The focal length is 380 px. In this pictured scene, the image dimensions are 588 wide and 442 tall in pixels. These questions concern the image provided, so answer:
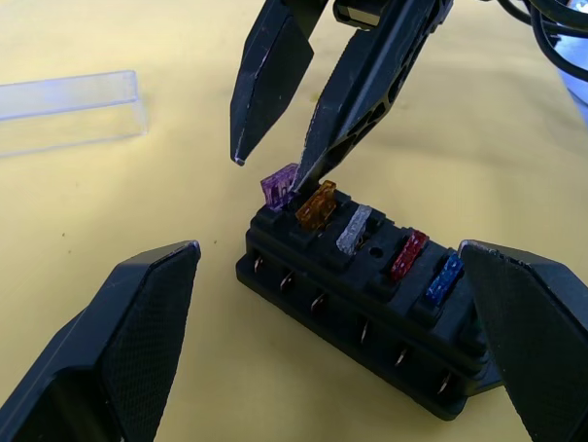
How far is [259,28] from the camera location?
0.13 m

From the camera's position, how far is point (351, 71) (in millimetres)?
111

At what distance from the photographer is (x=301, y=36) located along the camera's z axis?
14.2 cm

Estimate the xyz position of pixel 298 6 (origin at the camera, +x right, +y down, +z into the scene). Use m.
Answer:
(0.002, -0.076, 0.136)

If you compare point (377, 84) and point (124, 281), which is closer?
point (124, 281)

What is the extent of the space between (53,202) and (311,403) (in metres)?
0.15

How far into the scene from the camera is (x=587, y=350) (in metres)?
0.06

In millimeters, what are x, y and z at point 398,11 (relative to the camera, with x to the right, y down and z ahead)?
(30, -60, 110)

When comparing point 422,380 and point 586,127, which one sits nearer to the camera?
point 422,380

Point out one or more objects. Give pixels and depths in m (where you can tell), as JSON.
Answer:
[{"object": "clear cover", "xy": [61, 113]}, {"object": "amber fuse", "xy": [316, 204], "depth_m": 0.132}, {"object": "purple fuse", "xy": [278, 187], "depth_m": 0.140}]

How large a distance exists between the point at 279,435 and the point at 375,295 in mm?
53

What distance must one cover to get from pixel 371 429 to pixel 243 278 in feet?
0.23

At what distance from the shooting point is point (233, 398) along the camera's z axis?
126 millimetres

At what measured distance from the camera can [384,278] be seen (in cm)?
12.2

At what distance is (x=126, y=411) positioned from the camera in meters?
0.06

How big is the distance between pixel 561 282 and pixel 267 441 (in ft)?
0.31

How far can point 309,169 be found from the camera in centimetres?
12.5

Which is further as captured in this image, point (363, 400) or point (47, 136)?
point (47, 136)
